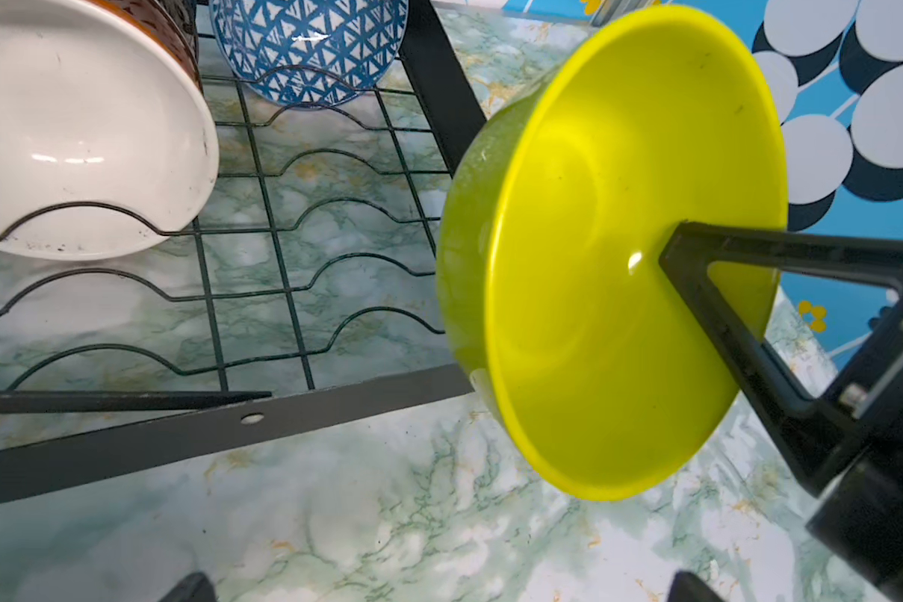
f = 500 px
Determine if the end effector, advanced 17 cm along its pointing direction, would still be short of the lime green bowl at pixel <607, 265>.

No

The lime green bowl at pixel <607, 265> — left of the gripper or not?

No

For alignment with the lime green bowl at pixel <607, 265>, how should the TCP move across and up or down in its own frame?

Right: 6.1 cm and up: 2.4 cm

